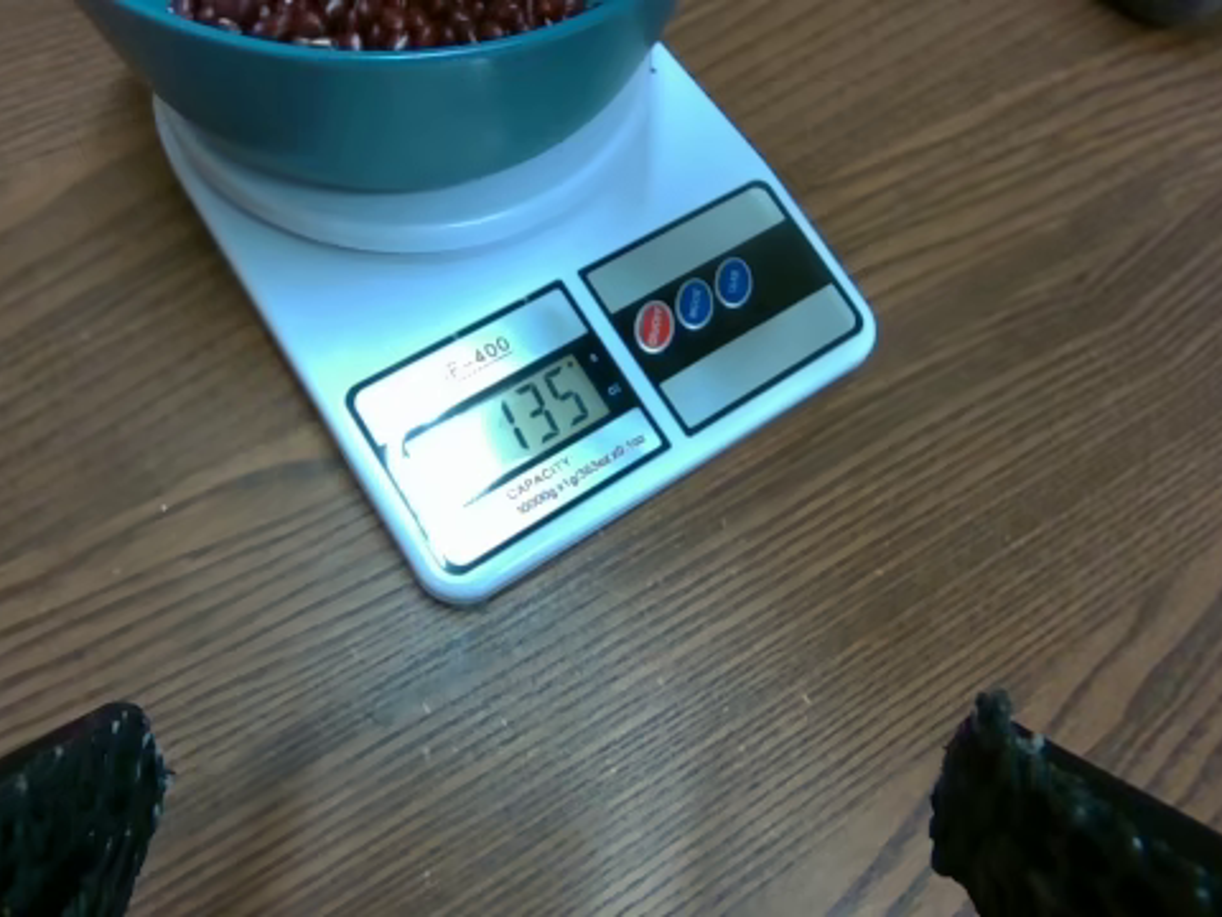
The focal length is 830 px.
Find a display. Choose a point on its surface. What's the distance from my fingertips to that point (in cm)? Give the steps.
Where the fingertips would meet: pixel (557, 754), depth ≈ 9.5 cm
Display: pixel (525, 419), depth ≈ 21.8 cm
Forward = object depth − fingertip depth = 21.8 − 9.5 = 12.3 cm
Right of the fingertips ≈ -1.0 cm
Down from the fingertips ≈ -4.5 cm
Distance = √(forward² + right² + down²) = √(12.3² + (-1.0)² + (-4.5)²) = 13.1 cm
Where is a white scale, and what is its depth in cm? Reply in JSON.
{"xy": [553, 322], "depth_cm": 22.6}
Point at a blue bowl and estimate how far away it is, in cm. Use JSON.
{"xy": [344, 118], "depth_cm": 16.5}
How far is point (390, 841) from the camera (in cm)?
19.5
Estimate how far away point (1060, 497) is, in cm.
24.5
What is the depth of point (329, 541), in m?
0.219
